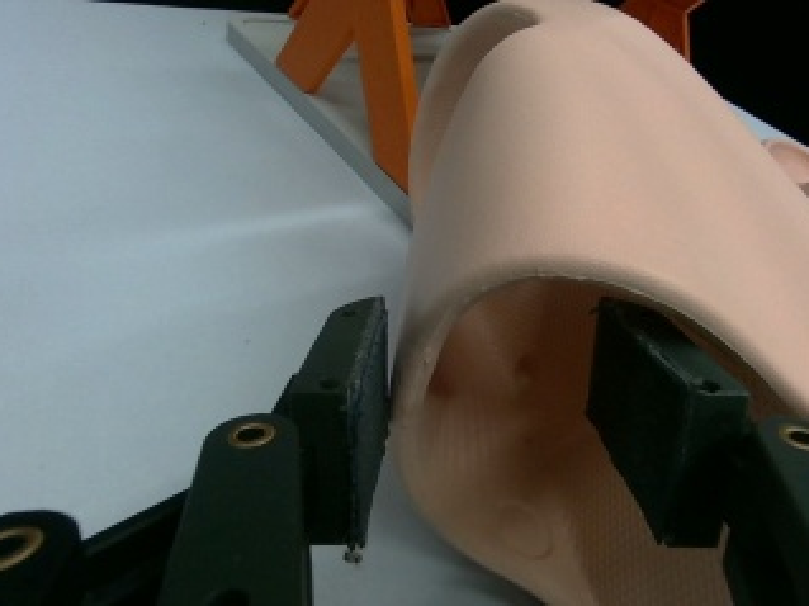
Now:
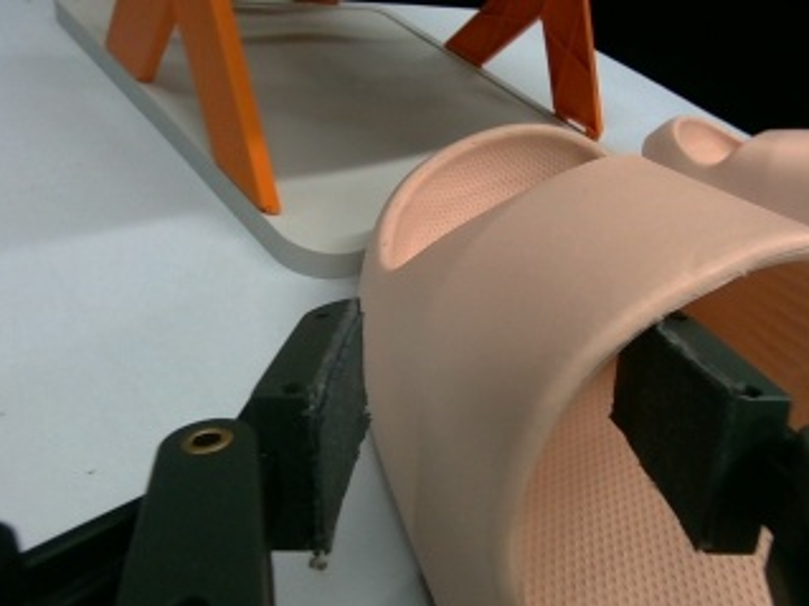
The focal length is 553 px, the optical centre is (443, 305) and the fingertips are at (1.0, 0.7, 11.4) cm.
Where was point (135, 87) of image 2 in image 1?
[301, 97]
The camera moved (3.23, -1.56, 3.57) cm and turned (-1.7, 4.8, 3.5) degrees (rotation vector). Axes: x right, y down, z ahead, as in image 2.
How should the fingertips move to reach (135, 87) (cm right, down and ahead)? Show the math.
Same point in image 1: (301, 97)
Lens distortion: small
Corrected for the turn = (301, 97) rotated by (1.7, -4.8, -3.5) degrees = (235, 83)
Parallax in x = 235 - 135 = 100 px
Pixels from centre = 235 - 443 = -208 px
Depth = (focal length * move right - pixels from centre * move ahead) / parallax = (553 * 3.23 - (-208) * 3.57) / 100 = (1786.19 - (-742.56)) / 100 = 2528.75 / 100 = 25.3 cm
Right of the camera: about -14.3 cm
Down from the camera: about -10.1 cm
Offset = (right, down, depth) - fingertips = (-14.3, -10.1, 25.3) - (1.0, 0.7, 11.4) = (-15.3, -10.8, 13.9) cm
Between the fingers? no
